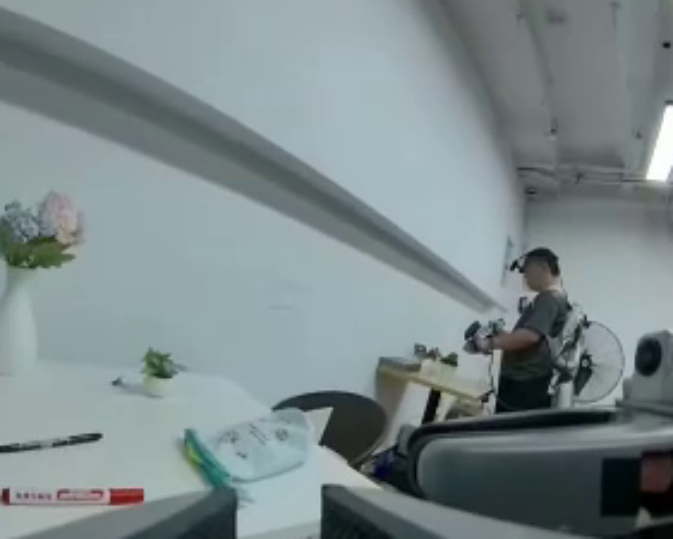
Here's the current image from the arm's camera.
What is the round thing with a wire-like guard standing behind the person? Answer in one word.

Fan

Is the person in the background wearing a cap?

Yes, a dark cap.

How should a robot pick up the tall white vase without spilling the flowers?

Grip it gently around its body and keep it upright while lifting slowly.

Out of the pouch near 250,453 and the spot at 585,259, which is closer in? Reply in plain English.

The pouch near 250,453 sits closer.

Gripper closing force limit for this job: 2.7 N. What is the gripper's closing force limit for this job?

2.7 N

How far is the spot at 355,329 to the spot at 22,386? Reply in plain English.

My estimate is 1.567 m.

